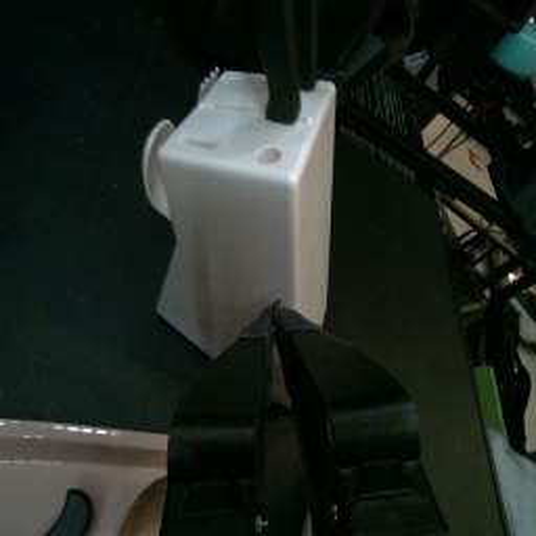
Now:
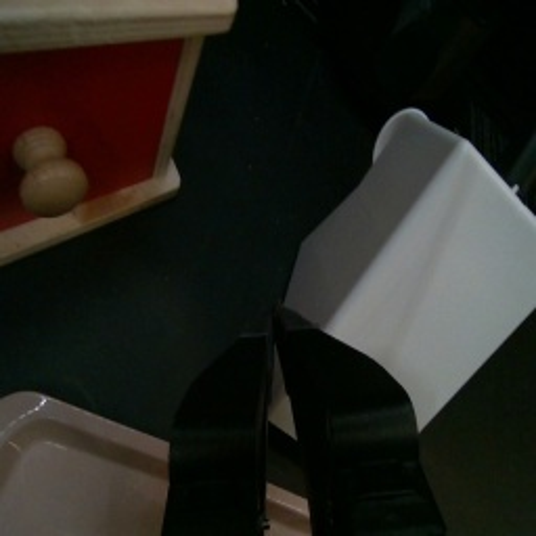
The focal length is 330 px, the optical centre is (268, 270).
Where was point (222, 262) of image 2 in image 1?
[47, 237]
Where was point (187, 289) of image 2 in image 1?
[3, 272]
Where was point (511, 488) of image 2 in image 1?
[399, 374]
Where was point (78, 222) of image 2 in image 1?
out of view
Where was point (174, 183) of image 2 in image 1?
out of view
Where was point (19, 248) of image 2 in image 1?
out of view
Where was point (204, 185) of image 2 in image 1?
[19, 168]
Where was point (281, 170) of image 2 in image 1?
[115, 139]
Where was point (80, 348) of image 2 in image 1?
out of view
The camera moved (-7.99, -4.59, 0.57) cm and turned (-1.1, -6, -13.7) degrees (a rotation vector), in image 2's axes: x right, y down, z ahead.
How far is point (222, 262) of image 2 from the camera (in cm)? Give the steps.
In image 1: (47, 237)
Lens distortion: small, but non-square pixels can throw off triangulation
Depth by eye ≈ 21.2 cm
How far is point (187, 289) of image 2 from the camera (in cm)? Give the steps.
In image 1: (3, 272)
Lens distortion: small
Corrected for the turn = (3, 272) rotated by (1.1, 6, 13.7) degrees = (62, 211)
Parallax in x = 62 - 187 = -125 px
Pixels from centre = 62 - 268 = -206 px
Depth = (focal length * move right - pixels from centre * move ahead) / parallax = (330 * (-7.99) - (-206) * 0.57) / (-125) = (-2636.7 - (-117.42)) / (-125) = -2519.28 / (-125) = 20.2 cm
